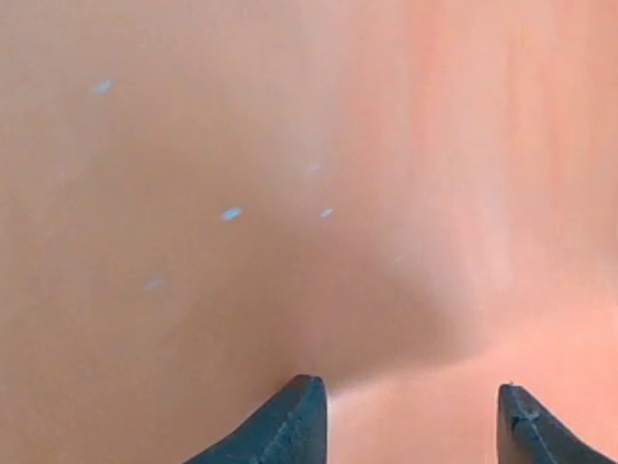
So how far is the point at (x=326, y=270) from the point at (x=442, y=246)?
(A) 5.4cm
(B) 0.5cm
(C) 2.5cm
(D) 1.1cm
(C) 2.5cm

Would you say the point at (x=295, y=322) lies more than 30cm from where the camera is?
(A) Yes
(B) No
(B) No

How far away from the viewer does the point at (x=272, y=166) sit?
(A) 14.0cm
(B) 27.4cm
(A) 14.0cm

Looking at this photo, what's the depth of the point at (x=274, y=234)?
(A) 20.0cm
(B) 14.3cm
(B) 14.3cm

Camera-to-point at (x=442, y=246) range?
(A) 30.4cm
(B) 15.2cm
(B) 15.2cm

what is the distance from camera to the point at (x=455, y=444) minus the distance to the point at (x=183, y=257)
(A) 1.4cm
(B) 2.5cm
(B) 2.5cm

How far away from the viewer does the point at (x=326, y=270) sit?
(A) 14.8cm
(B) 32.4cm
(A) 14.8cm

